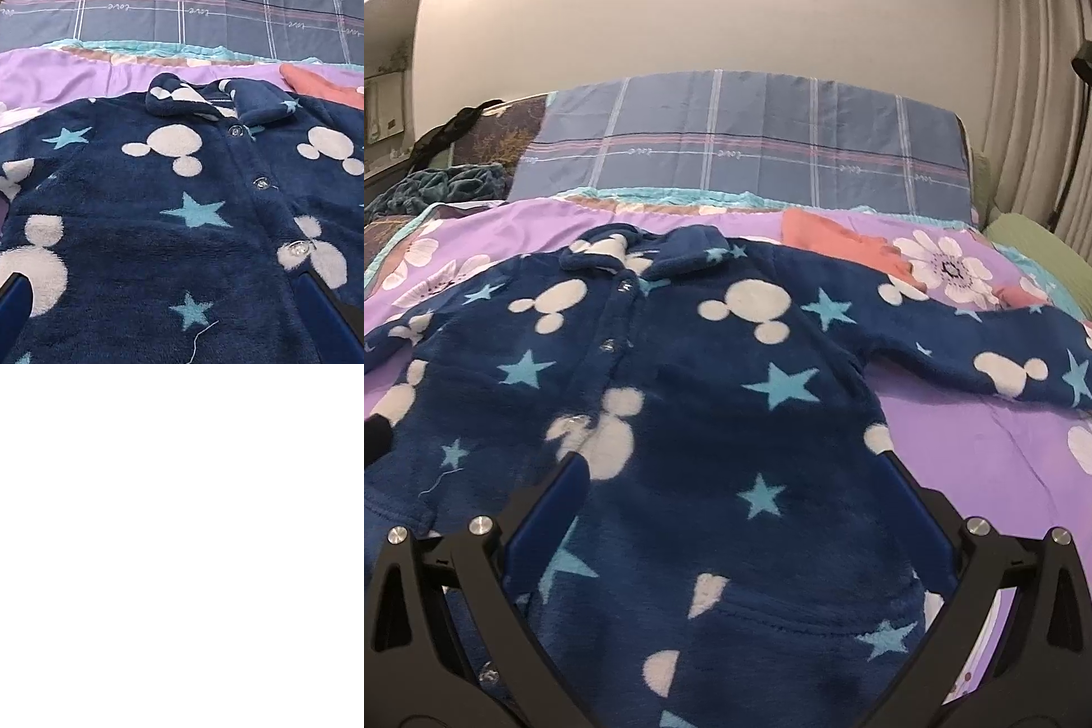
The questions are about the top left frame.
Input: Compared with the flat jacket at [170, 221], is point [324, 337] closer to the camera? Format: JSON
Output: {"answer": true}
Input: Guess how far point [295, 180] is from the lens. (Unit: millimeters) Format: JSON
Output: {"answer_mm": 317}
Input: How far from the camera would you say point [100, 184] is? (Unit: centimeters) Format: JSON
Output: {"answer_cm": 26.9}
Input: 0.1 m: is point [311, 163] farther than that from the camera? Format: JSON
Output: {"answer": true}
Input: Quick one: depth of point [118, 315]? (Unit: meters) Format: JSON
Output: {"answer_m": 0.176}
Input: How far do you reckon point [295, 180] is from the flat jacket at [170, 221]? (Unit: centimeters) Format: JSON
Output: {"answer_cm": 14.9}
